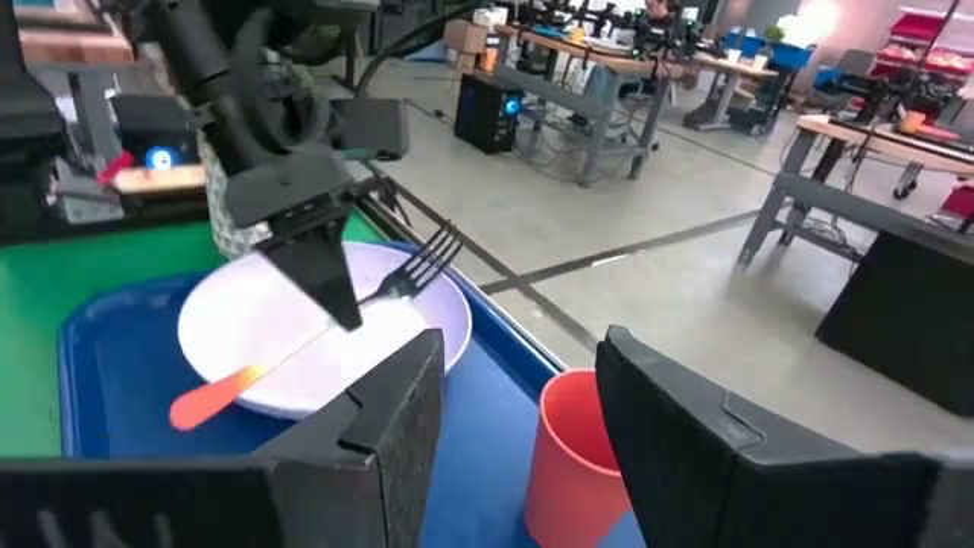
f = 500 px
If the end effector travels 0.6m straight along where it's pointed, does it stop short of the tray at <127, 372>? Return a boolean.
false
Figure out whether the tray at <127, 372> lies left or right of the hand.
left
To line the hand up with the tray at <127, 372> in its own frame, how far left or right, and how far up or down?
left by 0.292m; down by 0.154m
